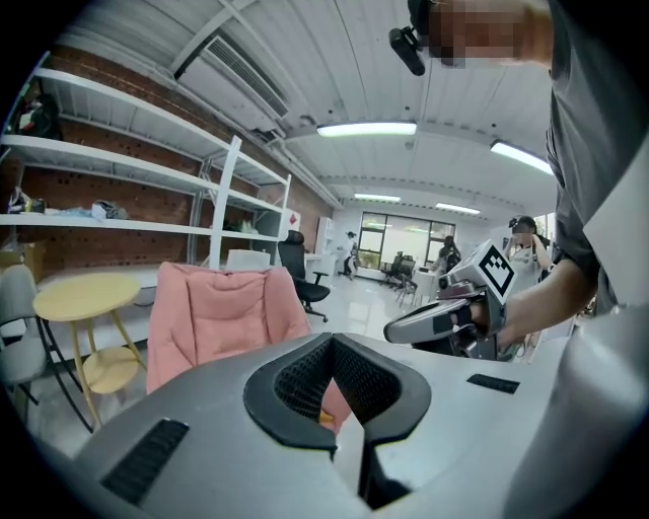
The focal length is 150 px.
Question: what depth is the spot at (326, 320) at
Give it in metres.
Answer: 2.04 m

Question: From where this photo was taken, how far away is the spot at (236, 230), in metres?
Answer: 1.66 m

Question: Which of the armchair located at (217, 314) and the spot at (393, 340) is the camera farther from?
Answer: The armchair located at (217, 314)

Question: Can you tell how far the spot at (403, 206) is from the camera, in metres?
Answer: 4.55 m

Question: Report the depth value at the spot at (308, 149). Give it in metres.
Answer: 2.63 m

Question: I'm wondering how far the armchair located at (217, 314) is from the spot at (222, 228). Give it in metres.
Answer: 1.31 m

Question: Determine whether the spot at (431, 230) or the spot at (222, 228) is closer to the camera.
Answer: The spot at (222, 228)

